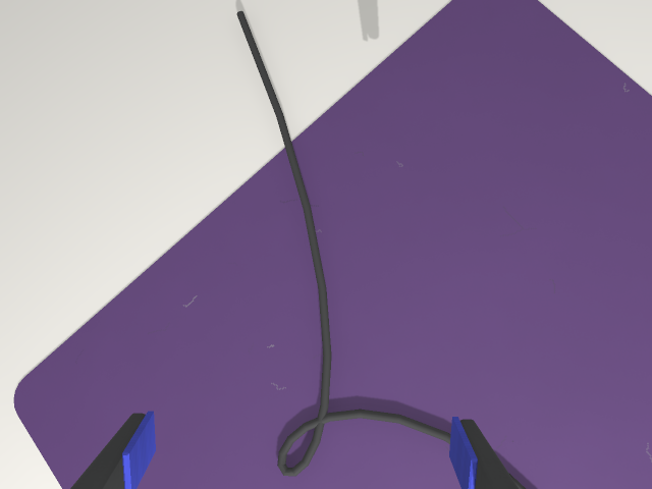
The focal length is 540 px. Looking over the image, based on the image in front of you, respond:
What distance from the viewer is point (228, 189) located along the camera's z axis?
0.288 meters

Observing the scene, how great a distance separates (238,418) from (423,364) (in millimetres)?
93

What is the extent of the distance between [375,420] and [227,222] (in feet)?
0.407

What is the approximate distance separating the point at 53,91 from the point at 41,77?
0.013 meters

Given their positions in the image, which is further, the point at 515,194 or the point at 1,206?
the point at 1,206

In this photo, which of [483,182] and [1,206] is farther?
[1,206]

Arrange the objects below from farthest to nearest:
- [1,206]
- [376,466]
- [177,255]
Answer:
1. [1,206]
2. [177,255]
3. [376,466]

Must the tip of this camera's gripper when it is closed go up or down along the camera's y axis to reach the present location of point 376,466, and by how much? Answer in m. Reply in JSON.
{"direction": "down", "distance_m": 0.044}

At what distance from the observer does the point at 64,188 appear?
30.6 centimetres

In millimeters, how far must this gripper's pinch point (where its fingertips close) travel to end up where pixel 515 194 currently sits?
160

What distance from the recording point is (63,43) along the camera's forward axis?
325 mm

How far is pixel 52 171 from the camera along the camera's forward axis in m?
0.310

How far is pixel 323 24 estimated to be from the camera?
296 mm

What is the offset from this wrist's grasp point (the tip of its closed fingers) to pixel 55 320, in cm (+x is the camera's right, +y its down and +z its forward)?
(-13.9, -1.7, 12.7)

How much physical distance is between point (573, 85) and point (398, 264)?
0.403 feet

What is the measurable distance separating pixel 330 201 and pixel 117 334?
132mm

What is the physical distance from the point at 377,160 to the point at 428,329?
0.088 metres

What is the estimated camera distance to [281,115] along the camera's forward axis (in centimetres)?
28.6

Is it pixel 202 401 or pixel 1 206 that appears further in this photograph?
pixel 1 206

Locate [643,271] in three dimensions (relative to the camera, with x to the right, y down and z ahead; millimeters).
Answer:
(143, 12, 245)

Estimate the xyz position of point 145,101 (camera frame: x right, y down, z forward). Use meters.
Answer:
(-0.103, -0.081, 0.307)

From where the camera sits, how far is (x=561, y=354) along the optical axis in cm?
24.4

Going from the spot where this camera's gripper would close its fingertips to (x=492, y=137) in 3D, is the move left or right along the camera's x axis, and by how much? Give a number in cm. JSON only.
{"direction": "right", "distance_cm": 8.9}

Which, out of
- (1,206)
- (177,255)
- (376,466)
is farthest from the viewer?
(1,206)

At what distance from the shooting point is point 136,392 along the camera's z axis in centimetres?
27.6

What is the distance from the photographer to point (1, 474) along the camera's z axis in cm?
28.2

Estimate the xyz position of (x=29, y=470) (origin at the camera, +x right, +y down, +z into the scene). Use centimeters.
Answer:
(-15.3, 11.6, 27.9)
